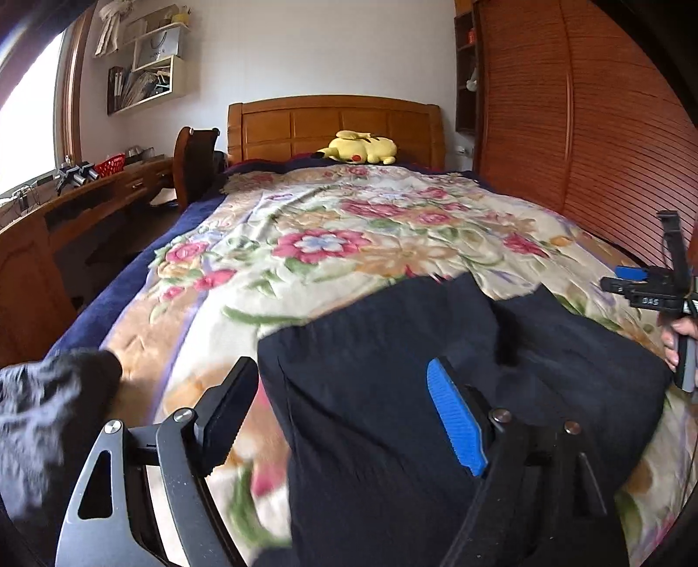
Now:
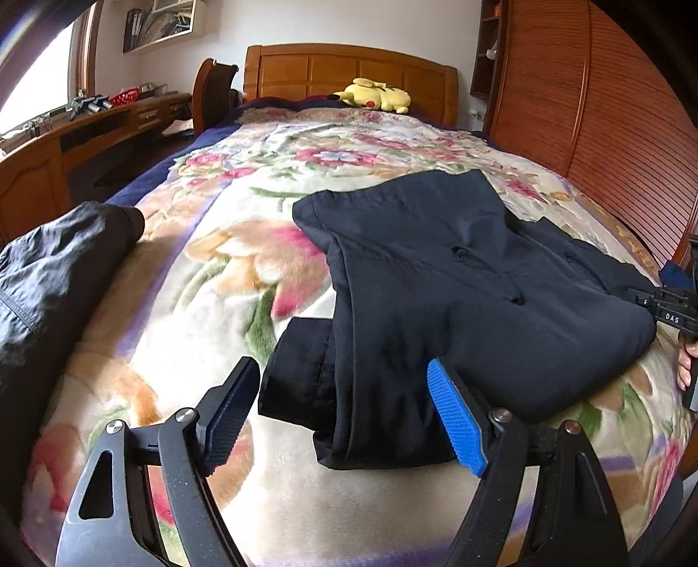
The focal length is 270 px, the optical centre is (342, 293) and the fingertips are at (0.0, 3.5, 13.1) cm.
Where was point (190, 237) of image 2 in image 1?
[167, 384]
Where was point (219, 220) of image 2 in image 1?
[194, 362]
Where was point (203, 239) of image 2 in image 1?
[178, 389]
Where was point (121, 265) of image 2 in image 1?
[107, 412]
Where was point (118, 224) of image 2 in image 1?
[93, 380]
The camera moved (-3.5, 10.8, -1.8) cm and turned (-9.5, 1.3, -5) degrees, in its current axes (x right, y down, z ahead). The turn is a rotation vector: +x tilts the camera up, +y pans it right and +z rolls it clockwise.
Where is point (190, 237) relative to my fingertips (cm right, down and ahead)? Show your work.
In image 1: (167, 384)
Lens distortion: too large to triangulate
Depth by eye: about 26.7 cm
Right of the camera: about -17.2 cm
Down from the camera: about -6.3 cm
From the fingertips = (right, down, depth) - fingertips = (-17.2, -6.3, 26.7) - (0.0, 3.5, 13.1) = (-17.2, -9.8, 13.6) cm
Between the fingers? no
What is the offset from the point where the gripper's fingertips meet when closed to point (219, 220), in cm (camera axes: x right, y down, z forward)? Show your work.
In image 1: (194, 362)
Lens distortion: too large to triangulate
Depth by eye: about 29.6 cm
Right of the camera: about -14.9 cm
Down from the camera: about -8.8 cm
From the fingertips = (right, down, depth) - fingertips = (-14.9, -8.8, 29.6) - (0.0, 3.5, 13.1) = (-14.9, -12.3, 16.5) cm
Between the fingers? no
